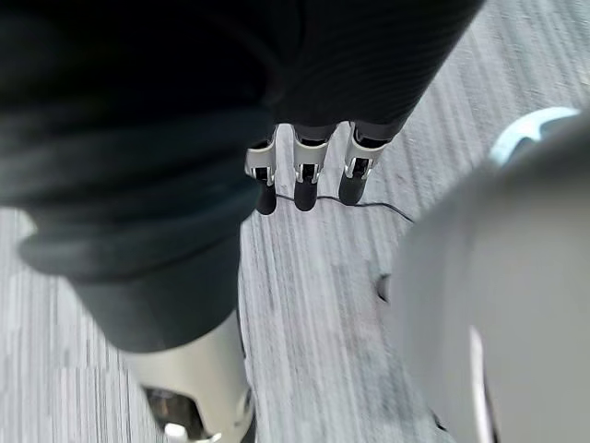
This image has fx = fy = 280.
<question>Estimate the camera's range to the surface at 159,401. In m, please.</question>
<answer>0.069</answer>
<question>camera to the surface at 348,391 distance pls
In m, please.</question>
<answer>0.535</answer>
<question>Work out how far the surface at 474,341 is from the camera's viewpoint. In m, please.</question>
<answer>0.159</answer>
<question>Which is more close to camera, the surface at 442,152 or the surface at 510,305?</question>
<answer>surface at 510,305</answer>
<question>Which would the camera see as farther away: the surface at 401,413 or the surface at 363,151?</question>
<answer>surface at 401,413</answer>
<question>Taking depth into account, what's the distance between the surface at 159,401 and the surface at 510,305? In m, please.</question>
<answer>0.149</answer>
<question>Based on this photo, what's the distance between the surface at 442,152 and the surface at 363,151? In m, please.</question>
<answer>0.435</answer>
